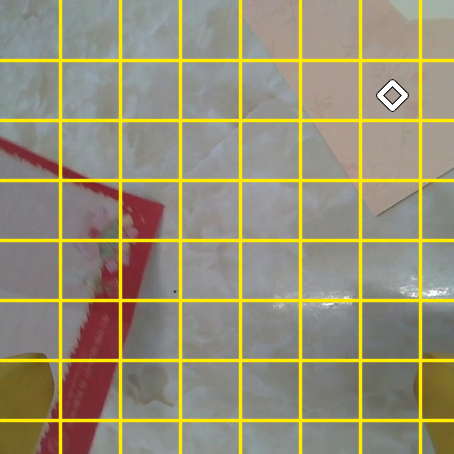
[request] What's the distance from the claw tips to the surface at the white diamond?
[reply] approximately 0.154 meters
